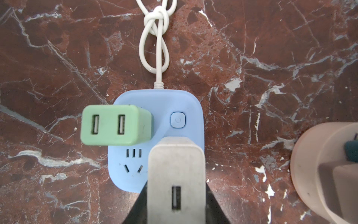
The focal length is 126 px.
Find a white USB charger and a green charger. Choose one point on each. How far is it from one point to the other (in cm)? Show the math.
White USB charger: pixel (176, 165), depth ~ 7.1 cm
Green charger: pixel (114, 126), depth ~ 8.4 cm
Gap across the image ~ 4.5 cm
Depth gap = 8.4 - 7.1 = 1.3 cm
Distance = sqrt(gap across the image**2 + depth gap**2) = sqrt(4.5**2 + 1.3**2) = 4.7 cm
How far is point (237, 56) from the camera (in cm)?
16.1
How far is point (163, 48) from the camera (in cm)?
16.2
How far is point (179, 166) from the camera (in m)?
0.071
